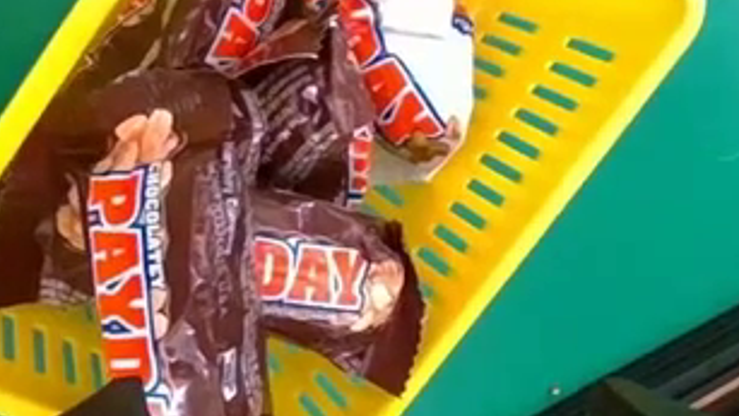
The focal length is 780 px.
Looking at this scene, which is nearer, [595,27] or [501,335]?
[595,27]

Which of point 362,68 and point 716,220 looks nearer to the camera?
point 362,68

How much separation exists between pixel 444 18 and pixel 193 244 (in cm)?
8.3

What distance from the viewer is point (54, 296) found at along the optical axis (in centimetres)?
15.6

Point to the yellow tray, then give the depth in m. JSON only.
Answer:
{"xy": [598, 32], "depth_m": 0.195}

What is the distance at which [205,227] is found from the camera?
0.452 feet

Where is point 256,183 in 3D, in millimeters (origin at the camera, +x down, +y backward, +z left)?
(-5, -162, 24)

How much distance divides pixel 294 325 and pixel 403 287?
0.03 meters

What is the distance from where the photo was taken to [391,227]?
0.18 metres

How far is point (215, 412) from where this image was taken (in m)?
0.14

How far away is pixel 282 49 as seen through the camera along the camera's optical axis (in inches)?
6.34

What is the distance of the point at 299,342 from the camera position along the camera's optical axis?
172 mm

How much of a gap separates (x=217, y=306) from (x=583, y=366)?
20.5 cm

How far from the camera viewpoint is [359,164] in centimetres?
16.9

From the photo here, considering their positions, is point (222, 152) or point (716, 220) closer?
point (222, 152)

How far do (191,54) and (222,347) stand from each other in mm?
57

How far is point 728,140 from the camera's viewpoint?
295 millimetres

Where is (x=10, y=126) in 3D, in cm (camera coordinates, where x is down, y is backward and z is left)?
(-1.3, -11.9, 5.6)
